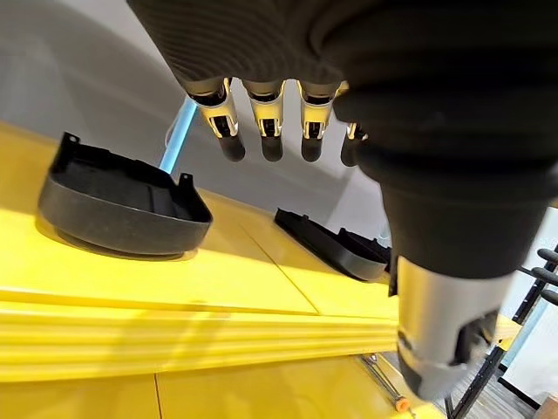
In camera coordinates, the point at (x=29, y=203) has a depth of 236 millimeters.
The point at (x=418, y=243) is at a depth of 61 millimeters.
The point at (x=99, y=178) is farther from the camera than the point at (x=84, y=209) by 124 millimeters.
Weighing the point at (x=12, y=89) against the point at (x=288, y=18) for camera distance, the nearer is the point at (x=288, y=18).
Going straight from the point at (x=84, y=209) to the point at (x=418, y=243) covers 230 millimeters.
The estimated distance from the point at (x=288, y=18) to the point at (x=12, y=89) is 904 millimeters.
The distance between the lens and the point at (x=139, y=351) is 191 millimeters.
